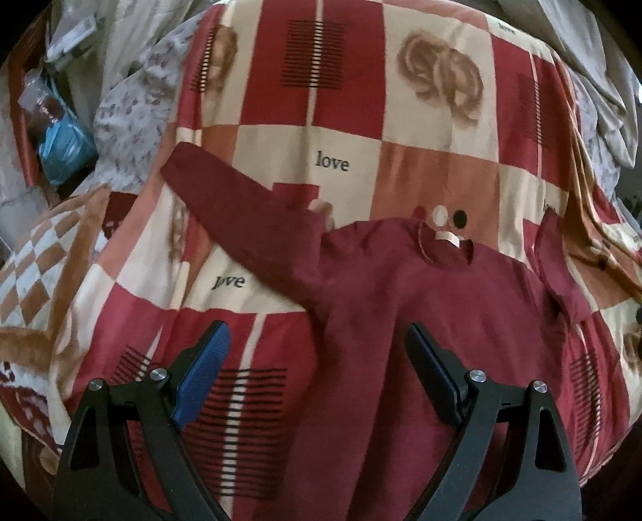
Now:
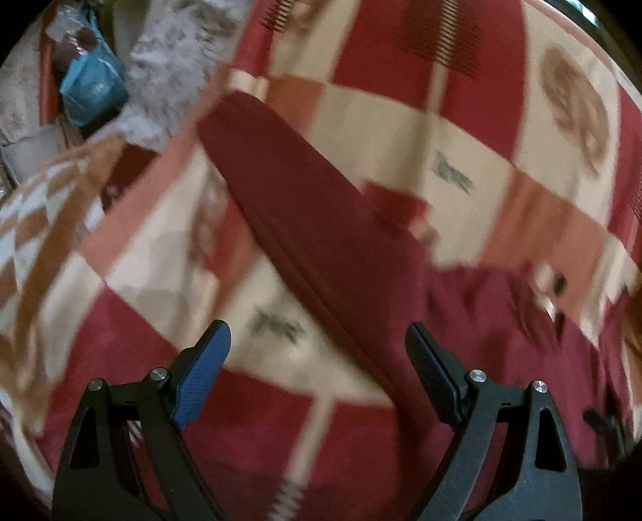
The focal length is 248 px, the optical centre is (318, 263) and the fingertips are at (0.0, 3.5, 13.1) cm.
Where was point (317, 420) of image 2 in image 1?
[257, 327]
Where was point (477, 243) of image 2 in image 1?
[364, 203]
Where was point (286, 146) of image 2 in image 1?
[220, 173]
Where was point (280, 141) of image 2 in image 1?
[215, 171]
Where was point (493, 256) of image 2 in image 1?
[381, 210]
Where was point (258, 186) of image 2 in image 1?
[206, 203]
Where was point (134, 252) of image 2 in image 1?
[132, 259]
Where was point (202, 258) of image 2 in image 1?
[178, 254]
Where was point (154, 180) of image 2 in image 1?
[138, 212]
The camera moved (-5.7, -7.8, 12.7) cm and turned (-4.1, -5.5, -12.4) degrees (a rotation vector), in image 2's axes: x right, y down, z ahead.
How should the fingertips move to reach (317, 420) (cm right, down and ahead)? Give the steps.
Match in image 1: (257, 327)
Lens distortion: too large to triangulate
Depth by eye ~ 16.1 cm
Right of the camera ~ -0.1 cm
Down from the camera ~ 12.0 cm
Offset = (right, down, depth) - fingertips = (-0.1, 12.0, 16.1) - (0.0, 3.5, 13.1) = (-0.1, 8.5, 3.0) cm
Is that point where the fingertips would close? no
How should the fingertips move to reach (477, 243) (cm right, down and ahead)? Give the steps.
Match in image 1: (364, 203)
Lens distortion: too large to triangulate
Depth by eye ~ 26.2 cm
Right of the camera ~ 19.8 cm
Down from the camera ~ -2.5 cm
Offset = (right, down, depth) - fingertips = (19.8, -2.5, 26.2) - (0.0, 3.5, 13.1) = (19.8, -6.0, 13.1) cm
Is that point where the fingertips would close? no
